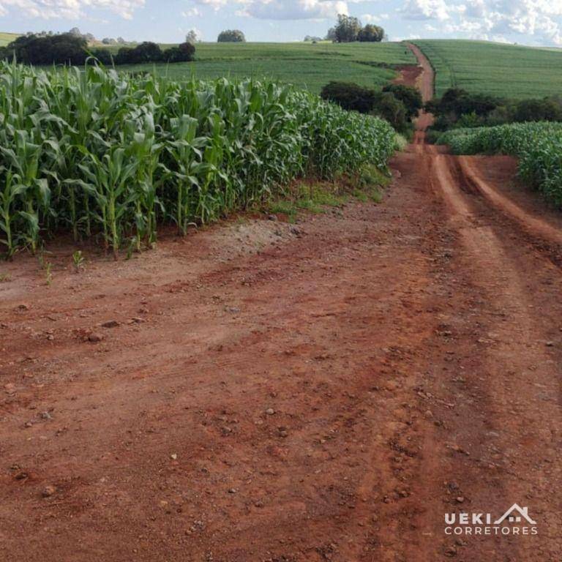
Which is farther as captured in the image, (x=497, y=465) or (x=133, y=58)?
(x=133, y=58)

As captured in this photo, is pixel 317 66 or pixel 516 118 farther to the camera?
pixel 317 66

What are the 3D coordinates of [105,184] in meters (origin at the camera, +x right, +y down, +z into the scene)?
(-1.96, -1.09, 6.78)

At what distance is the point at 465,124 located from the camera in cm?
4888

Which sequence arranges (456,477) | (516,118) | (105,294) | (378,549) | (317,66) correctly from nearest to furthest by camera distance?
(378,549) → (456,477) → (105,294) → (516,118) → (317,66)

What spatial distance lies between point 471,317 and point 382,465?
290 centimetres

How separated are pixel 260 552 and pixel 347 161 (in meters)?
13.7

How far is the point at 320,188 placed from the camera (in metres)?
13.6

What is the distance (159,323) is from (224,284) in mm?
1366

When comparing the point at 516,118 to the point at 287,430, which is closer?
the point at 287,430

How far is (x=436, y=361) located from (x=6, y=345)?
3418 mm

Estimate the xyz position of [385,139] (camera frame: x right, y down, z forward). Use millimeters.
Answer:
(3824, -5193, 22219)

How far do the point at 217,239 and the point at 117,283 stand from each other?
6.98ft

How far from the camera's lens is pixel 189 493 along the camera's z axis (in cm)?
315

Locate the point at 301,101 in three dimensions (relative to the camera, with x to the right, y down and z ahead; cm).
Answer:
(43, -388, 1309)

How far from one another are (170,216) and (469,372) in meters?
5.12

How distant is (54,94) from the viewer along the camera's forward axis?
736 centimetres

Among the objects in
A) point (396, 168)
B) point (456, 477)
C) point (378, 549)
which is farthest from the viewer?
point (396, 168)

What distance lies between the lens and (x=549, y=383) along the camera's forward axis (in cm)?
457

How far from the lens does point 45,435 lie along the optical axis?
11.8 ft

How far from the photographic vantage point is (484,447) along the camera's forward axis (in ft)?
12.1

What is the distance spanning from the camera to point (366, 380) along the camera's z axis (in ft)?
14.8

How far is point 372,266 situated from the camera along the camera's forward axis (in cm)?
785
